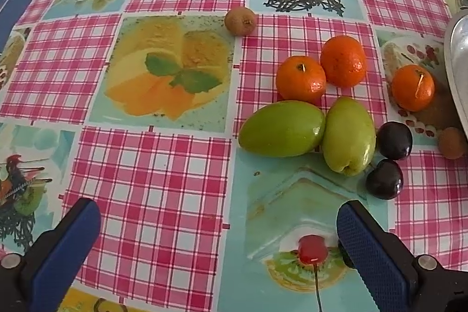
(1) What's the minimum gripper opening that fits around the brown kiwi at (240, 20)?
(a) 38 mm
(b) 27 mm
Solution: (b) 27 mm
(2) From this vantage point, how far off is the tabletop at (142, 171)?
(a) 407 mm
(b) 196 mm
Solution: (b) 196 mm
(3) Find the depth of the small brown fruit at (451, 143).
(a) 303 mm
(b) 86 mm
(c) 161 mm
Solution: (c) 161 mm
